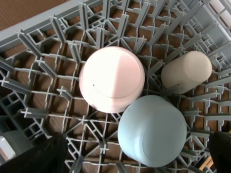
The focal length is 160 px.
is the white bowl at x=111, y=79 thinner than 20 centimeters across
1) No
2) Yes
2

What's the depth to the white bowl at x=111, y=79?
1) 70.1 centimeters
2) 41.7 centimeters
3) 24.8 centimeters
3

